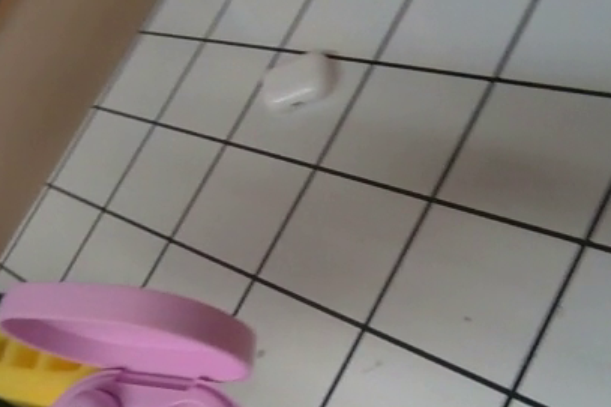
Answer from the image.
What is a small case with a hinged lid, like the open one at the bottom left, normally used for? Holding and protecting small items
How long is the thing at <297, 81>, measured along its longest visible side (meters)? 0.068m
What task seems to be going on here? It looks like a small item is being handled on a gridded surface, perhaps to be put into a container.
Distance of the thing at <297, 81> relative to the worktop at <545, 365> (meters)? 0.290m
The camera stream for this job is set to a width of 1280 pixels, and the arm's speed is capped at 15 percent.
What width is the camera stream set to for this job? The camera stream is set to a width of 1280 pixels.
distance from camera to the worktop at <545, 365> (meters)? 0.334m
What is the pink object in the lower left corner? It is a small rounded case with its lid open.
